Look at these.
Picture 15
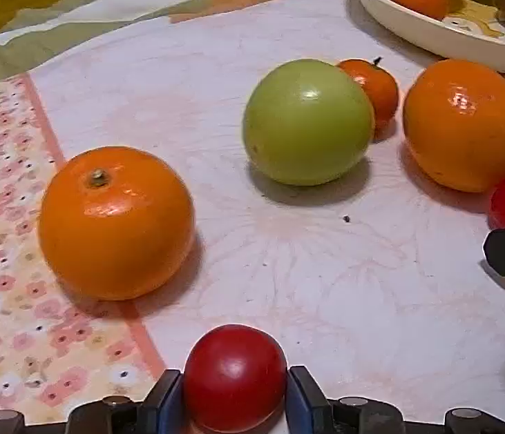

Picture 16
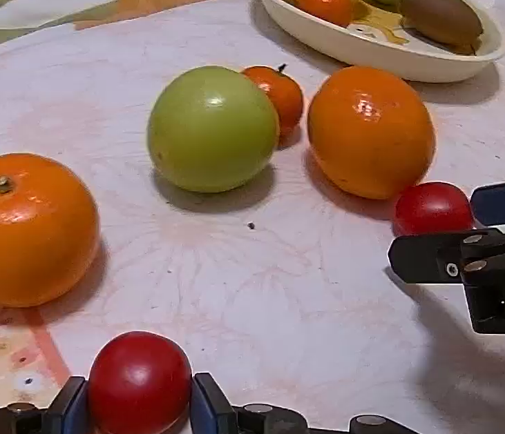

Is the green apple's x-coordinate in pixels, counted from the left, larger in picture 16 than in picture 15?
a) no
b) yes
a)
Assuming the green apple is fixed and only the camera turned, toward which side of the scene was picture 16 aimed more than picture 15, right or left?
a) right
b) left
a)
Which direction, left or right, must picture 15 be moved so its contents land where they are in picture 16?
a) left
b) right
a)
